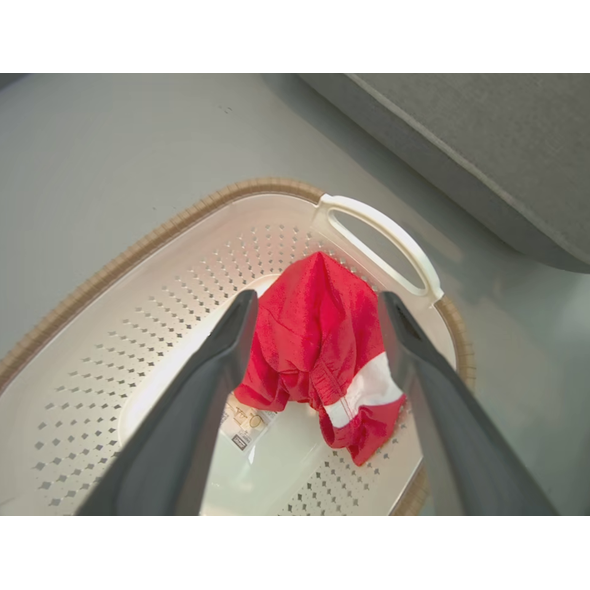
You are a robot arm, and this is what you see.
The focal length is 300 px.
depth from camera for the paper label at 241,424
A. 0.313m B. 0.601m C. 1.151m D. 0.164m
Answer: A
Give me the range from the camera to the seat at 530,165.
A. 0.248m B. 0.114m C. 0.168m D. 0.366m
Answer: A
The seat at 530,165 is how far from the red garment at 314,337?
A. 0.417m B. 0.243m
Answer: B
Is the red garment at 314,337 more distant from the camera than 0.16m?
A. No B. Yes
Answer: B
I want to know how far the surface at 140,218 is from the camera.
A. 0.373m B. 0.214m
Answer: A
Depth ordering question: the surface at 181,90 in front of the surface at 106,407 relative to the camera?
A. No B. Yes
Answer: A
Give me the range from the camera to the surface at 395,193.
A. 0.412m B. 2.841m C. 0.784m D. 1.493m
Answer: A
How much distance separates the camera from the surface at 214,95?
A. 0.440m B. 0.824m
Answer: A
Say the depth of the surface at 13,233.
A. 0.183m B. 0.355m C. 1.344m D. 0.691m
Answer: B
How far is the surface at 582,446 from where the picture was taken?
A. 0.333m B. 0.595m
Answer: A
